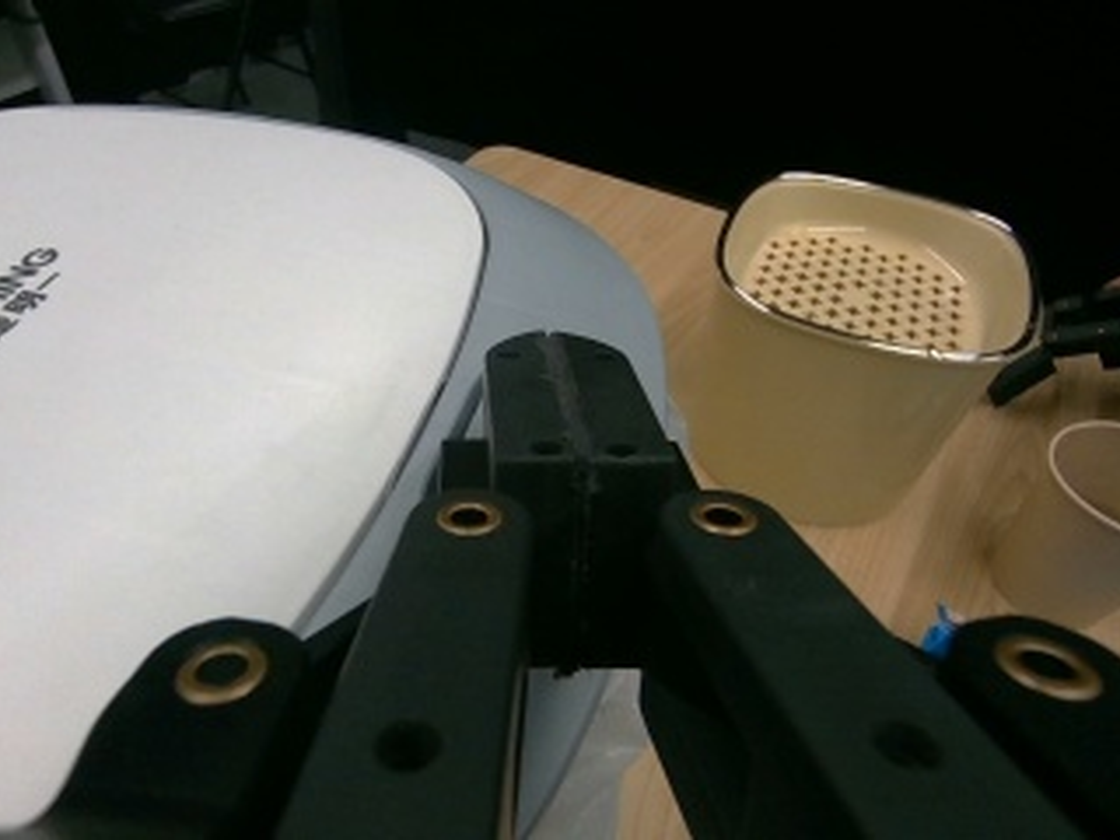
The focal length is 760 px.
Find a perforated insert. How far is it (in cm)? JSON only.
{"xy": [845, 278], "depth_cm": 39.4}
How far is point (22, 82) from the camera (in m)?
1.759
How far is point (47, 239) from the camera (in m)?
0.149
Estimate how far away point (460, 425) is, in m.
0.101
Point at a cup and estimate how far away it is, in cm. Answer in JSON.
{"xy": [1086, 551], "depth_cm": 32.7}
